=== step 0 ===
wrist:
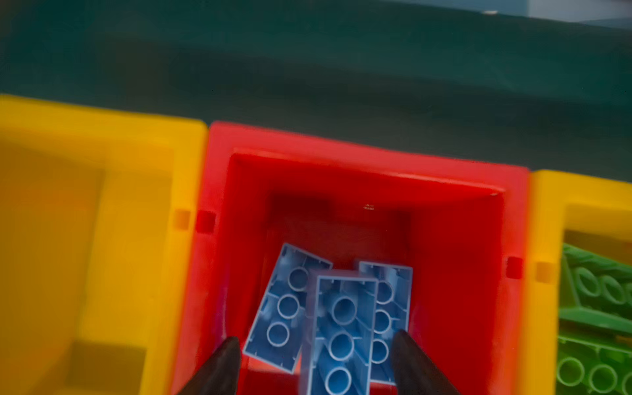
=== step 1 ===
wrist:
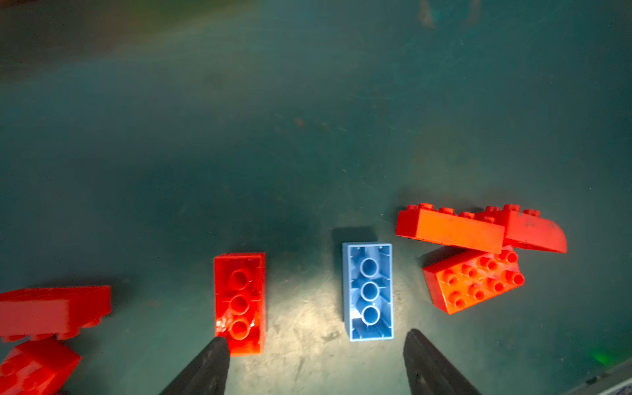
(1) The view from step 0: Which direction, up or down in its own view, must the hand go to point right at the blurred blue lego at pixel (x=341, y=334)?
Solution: Down.
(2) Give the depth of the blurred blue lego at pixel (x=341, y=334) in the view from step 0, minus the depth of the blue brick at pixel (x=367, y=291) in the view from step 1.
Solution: -56 mm.
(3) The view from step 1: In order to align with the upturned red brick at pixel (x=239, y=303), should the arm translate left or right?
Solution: Left.
